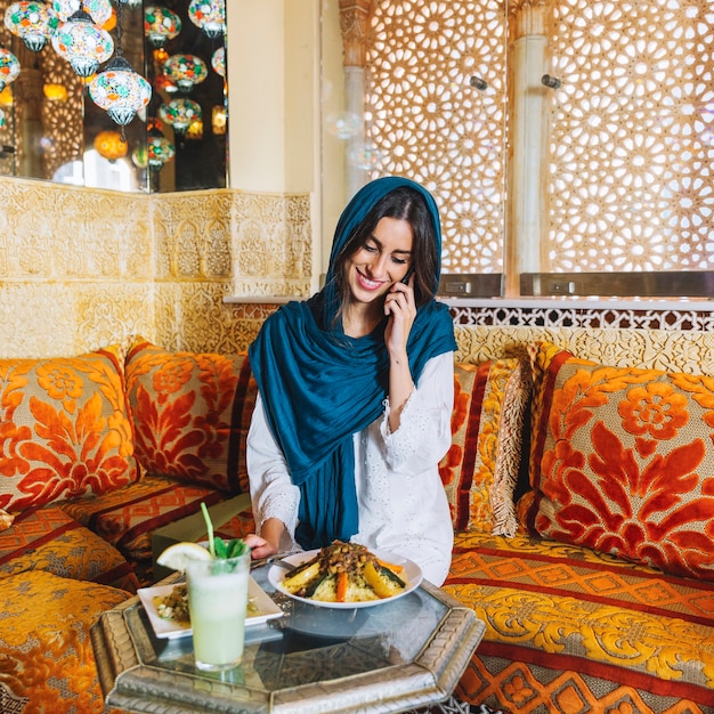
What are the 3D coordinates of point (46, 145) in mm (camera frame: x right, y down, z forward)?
(-1137, -774, 2582)

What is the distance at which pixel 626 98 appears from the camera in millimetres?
2410

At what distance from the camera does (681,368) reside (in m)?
2.11

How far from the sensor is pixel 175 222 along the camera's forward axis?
2.98 metres

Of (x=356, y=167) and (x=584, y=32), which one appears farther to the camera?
(x=356, y=167)

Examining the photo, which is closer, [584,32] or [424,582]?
[424,582]

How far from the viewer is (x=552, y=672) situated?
1.46 metres

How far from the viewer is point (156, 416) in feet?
8.16

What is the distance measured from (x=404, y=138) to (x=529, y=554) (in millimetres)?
1721

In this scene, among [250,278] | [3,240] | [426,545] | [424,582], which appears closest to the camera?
[424,582]

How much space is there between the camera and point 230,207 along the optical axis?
2844 millimetres

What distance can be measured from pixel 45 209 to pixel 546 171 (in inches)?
72.6

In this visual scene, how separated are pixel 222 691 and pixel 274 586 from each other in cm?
29

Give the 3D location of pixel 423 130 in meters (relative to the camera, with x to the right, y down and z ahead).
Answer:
(0.26, -0.90, 2.80)

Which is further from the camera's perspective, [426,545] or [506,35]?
[506,35]

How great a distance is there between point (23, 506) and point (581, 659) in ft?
5.39

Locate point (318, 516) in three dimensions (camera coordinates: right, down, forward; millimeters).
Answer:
(-91, 377, 1672)

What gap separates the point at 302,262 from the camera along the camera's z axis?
2949mm

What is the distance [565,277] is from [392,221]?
1084 millimetres

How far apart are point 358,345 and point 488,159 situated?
1.27m

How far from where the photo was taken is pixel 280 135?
9.77 ft

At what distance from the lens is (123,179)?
115 inches

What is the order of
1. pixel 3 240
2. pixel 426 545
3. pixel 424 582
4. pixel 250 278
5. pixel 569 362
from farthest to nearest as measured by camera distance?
pixel 250 278 > pixel 3 240 > pixel 569 362 > pixel 426 545 > pixel 424 582
